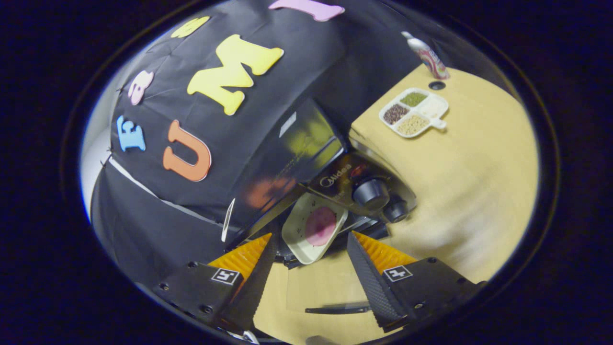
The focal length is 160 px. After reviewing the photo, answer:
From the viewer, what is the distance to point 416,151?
23.8 centimetres

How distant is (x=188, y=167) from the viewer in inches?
21.91

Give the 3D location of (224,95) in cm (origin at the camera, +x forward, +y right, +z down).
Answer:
(43.1, -31.3, -34.6)

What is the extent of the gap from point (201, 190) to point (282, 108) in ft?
2.000

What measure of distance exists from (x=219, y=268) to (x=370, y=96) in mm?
612

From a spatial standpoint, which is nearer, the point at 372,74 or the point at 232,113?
the point at 372,74

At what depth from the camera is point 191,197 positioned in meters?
0.655

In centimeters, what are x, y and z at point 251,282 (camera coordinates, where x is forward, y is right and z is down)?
(6.9, -3.6, 7.7)

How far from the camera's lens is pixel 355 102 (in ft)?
1.554

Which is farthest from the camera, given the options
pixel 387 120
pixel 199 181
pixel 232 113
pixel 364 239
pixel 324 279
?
pixel 199 181

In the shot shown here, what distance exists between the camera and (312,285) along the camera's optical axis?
27.2 centimetres

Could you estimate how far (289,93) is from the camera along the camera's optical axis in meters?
0.484

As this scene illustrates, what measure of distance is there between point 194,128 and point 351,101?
62.5 centimetres

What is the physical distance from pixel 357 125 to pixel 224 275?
0.486 meters

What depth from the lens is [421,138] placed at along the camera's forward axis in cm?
23.7

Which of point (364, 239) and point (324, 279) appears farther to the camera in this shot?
point (324, 279)

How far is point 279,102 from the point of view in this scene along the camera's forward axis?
0.506m

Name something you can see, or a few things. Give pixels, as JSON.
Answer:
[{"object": "pink slice", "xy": [315, 227]}, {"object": "bottle", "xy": [428, 56]}]
